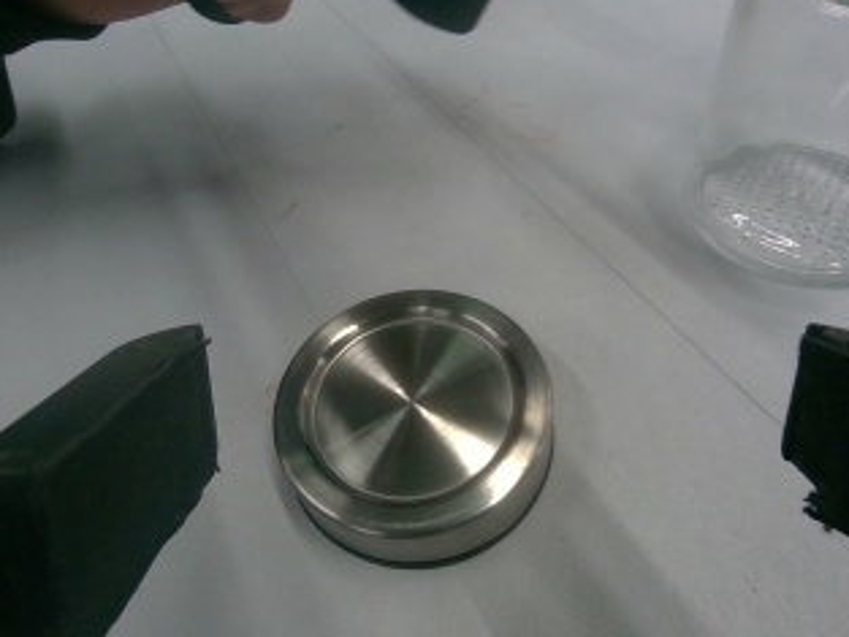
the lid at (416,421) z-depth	14.6 cm
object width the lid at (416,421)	6.9 cm
